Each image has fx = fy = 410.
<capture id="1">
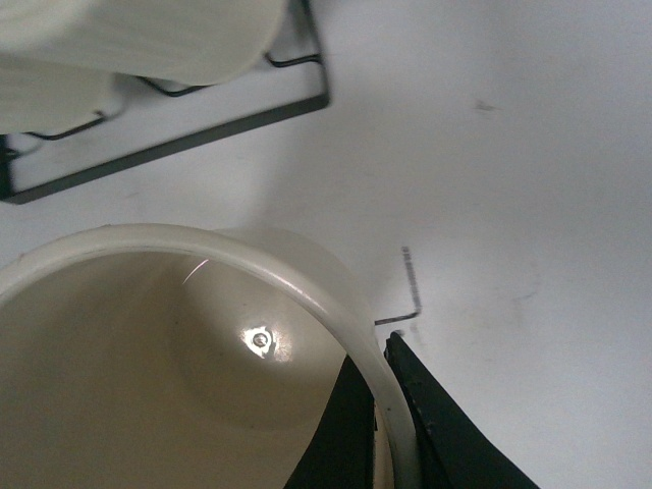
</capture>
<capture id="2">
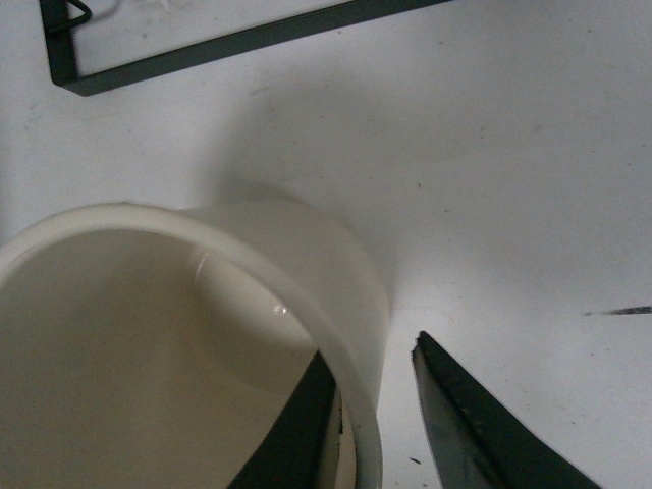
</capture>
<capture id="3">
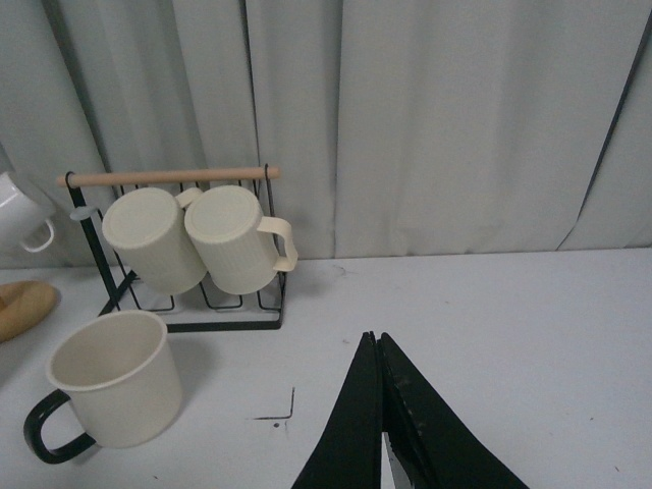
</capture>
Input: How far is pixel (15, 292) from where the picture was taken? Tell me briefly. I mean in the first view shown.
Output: Pixel (15, 292) sits about 71 millimeters away.
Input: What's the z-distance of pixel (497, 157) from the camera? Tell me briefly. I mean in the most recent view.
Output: It's about 512 millimeters away.
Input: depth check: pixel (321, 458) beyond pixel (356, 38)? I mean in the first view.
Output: nope
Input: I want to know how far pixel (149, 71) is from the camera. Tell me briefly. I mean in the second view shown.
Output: Roughly 177 millimeters.
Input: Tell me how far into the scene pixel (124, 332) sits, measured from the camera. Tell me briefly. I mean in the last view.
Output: 384 millimeters.
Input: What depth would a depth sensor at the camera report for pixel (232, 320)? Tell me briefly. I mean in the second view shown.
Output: Roughly 168 millimeters.
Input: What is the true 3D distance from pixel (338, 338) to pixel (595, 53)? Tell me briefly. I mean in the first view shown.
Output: Approximately 212 millimeters.
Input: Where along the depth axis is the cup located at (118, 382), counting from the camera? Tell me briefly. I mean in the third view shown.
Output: Its depth is about 307 millimeters.
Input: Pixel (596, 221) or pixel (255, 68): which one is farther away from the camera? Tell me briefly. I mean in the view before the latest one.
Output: Pixel (255, 68) is more distant.
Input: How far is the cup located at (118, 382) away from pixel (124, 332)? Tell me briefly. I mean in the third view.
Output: The distance is about 87 millimeters.
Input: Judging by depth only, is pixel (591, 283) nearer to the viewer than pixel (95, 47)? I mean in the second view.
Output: yep
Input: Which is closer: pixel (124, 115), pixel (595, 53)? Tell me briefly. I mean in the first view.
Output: Pixel (595, 53) is closer to the camera.
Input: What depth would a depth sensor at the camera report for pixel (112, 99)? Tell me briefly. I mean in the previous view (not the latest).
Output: That's 186 millimeters.
